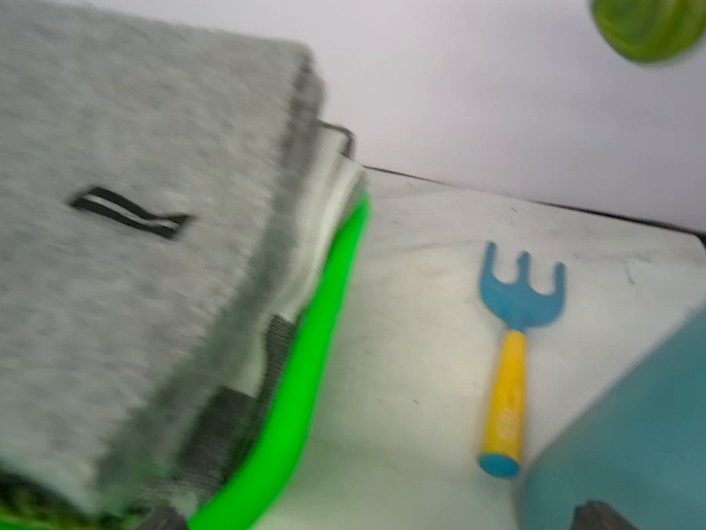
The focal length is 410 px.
If you measured straight from point (578, 259) to point (338, 197) with a ruler, what would you get (mm)? Number only. Answer: 321
What's the depth to point (569, 262) (mm)? Number only. Answer: 408
Q: distance between point (379, 492) and point (130, 141) (mm)? Number only. Answer: 219
how far apart point (569, 262) and point (424, 472)
Report lengths in mm. Number only. Answer: 270
